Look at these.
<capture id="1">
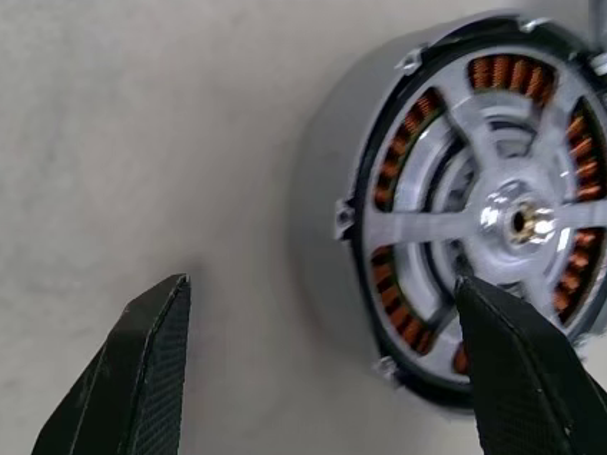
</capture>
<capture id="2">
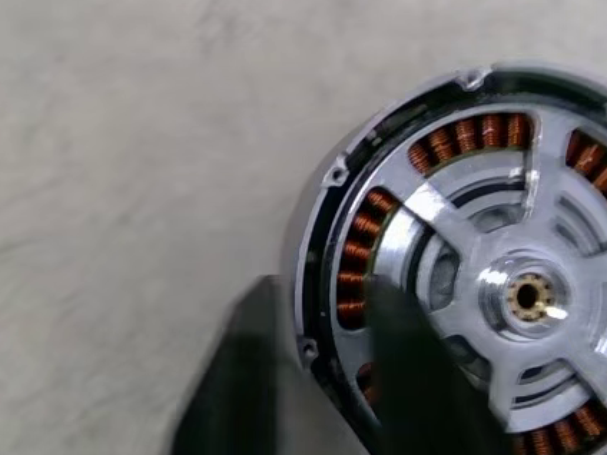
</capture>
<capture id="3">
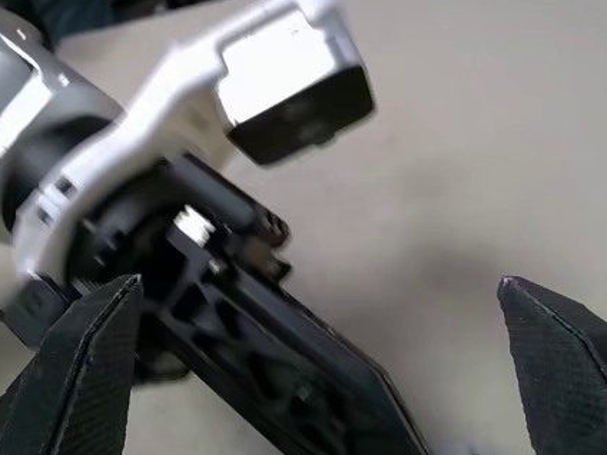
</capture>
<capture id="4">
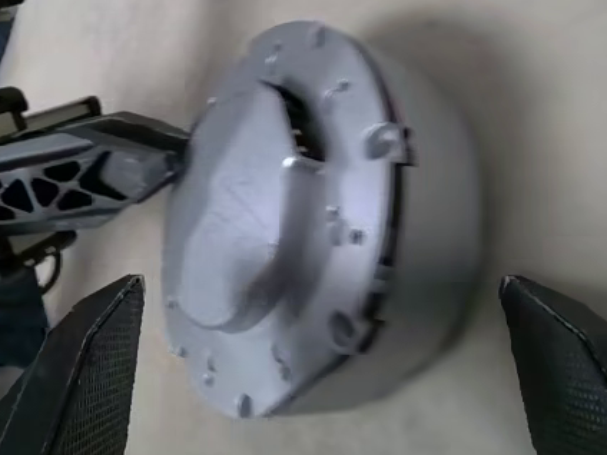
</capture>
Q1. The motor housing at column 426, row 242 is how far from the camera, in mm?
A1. 98 mm

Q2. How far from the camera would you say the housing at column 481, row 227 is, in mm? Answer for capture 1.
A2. 123 mm

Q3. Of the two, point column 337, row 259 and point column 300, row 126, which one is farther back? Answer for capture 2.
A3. Point column 300, row 126

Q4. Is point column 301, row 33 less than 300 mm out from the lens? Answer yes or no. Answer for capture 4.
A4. Yes

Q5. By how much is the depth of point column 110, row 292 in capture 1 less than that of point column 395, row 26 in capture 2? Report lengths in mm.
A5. 47 mm

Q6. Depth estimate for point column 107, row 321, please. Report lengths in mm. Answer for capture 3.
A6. 83 mm

